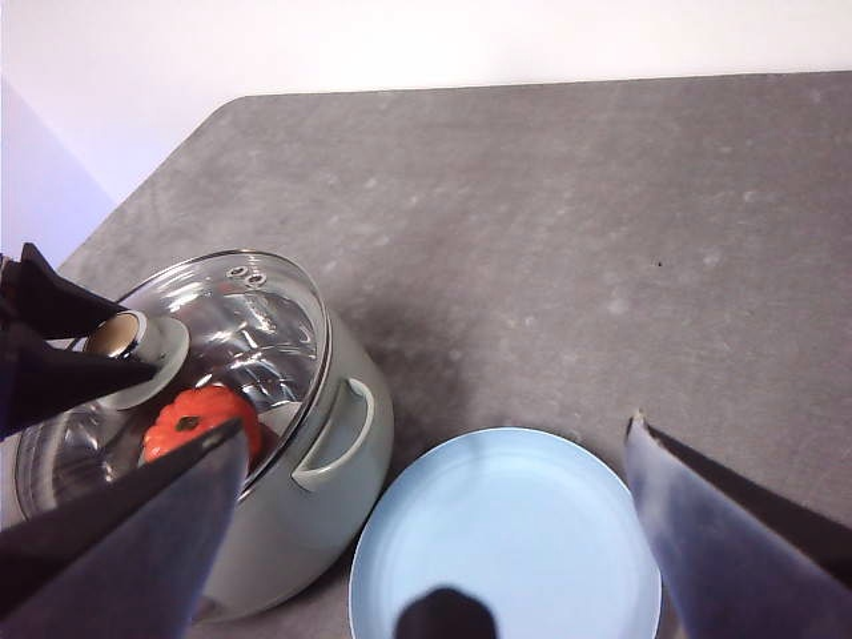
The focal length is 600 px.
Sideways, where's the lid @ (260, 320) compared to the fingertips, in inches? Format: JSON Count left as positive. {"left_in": 6}
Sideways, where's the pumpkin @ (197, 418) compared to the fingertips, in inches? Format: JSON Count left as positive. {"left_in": 7}
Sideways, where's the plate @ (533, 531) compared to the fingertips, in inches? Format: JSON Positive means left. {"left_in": -3}
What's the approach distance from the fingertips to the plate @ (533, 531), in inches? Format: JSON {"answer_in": 8}
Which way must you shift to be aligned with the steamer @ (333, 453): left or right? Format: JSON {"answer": "left"}
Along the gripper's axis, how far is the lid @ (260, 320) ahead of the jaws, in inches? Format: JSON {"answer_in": 14}
